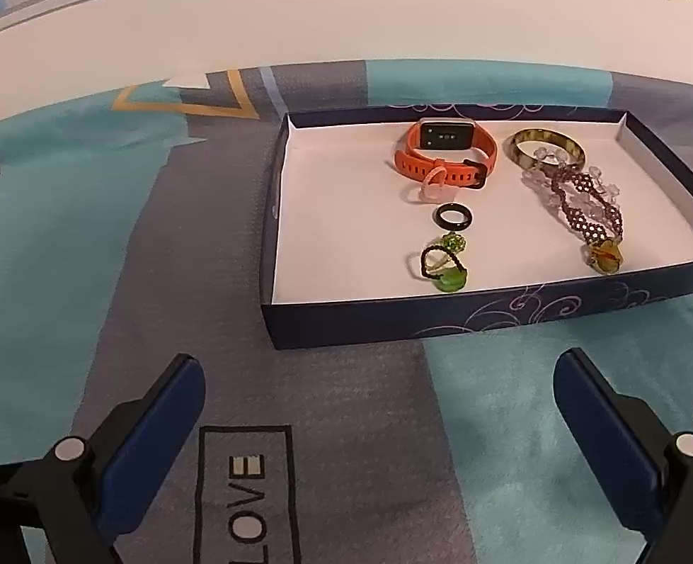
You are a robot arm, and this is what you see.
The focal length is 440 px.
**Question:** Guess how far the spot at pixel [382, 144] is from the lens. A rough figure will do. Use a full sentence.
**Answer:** From the lens, the spot at pixel [382, 144] is about 0.31 metres away.

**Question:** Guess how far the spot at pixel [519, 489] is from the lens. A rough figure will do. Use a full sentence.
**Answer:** From the lens, the spot at pixel [519, 489] is about 0.15 metres away.

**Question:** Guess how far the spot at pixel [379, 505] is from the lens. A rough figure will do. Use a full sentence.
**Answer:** From the lens, the spot at pixel [379, 505] is about 0.15 metres away.

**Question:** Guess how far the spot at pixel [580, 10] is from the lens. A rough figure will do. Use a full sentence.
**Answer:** From the lens, the spot at pixel [580, 10] is about 0.31 metres away.

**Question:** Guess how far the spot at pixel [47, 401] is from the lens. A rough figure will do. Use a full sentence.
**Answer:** From the lens, the spot at pixel [47, 401] is about 0.18 metres away.

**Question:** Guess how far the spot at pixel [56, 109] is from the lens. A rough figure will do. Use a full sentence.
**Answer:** From the lens, the spot at pixel [56, 109] is about 0.34 metres away.

